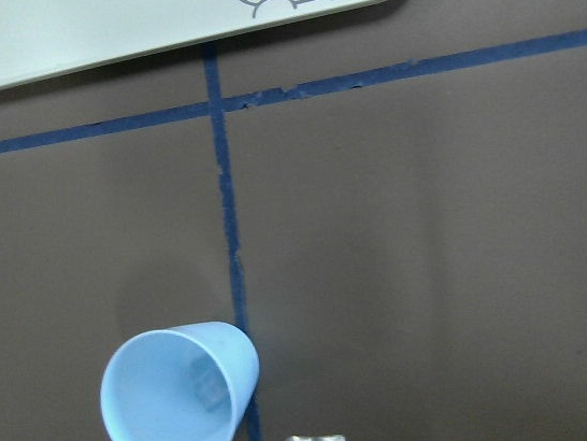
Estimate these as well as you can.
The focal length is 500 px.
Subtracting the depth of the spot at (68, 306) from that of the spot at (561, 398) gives -7 centimeters.
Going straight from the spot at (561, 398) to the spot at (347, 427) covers 13 centimeters.
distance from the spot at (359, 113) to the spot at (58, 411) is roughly 31 centimeters
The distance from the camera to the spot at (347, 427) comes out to 32 centimeters.
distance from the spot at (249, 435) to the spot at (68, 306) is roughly 16 centimeters
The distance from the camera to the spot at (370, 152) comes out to 32 centimeters.
